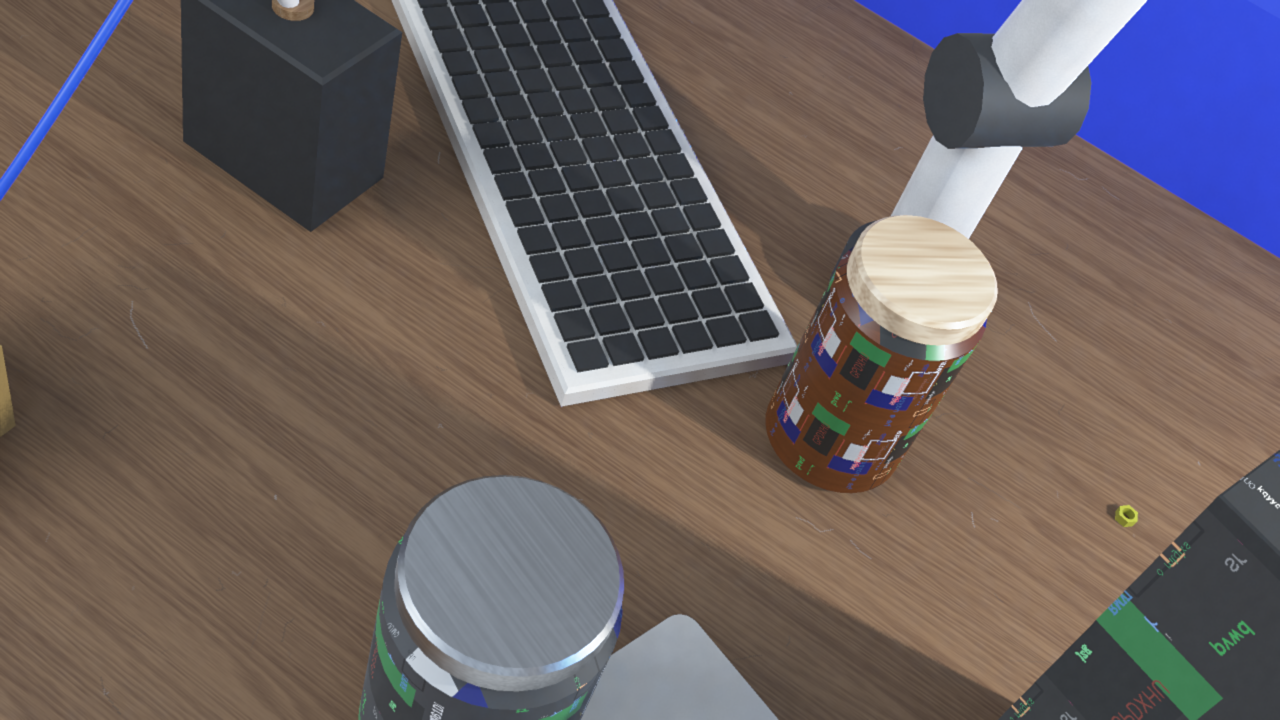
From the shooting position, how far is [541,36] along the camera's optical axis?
84.9 centimetres

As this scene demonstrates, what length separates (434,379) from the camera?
0.70 meters

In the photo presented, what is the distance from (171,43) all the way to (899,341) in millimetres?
437

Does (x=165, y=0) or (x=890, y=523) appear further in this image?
(x=165, y=0)

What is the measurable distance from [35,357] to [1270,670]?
1.705 feet

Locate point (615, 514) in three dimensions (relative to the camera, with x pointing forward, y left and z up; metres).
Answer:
(0.680, 0.011, -0.071)

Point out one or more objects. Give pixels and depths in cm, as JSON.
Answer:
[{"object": "keyboard", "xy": [593, 197], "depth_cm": 77.9}, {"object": "nut", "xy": [1129, 513], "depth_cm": 74.9}]

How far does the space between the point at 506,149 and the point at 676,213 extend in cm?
9.7

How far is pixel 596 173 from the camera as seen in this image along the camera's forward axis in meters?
0.79

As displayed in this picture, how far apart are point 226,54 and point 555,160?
0.18 m

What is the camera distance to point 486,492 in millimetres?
514

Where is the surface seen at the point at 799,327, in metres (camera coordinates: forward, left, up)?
(0.779, -0.084, 0.017)

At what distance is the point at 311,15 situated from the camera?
688 millimetres

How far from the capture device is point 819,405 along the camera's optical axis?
674 mm

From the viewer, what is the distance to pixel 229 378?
678mm

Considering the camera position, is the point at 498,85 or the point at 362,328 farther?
the point at 498,85

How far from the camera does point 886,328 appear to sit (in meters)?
0.62

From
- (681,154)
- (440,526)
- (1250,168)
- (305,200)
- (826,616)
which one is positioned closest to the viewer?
(440,526)
